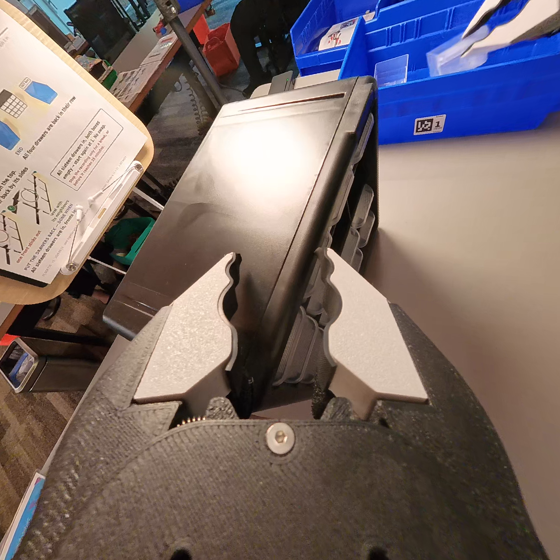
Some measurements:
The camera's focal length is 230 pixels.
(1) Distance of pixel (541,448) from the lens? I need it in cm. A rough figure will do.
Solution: 22 centimeters.
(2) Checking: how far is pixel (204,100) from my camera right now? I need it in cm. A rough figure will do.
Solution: 211 centimeters.
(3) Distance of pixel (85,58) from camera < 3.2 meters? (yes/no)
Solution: Yes.
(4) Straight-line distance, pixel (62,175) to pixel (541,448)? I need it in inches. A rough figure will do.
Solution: 26 inches.
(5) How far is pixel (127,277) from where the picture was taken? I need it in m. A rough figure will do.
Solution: 0.20 meters.
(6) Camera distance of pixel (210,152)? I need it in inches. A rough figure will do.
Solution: 9 inches.
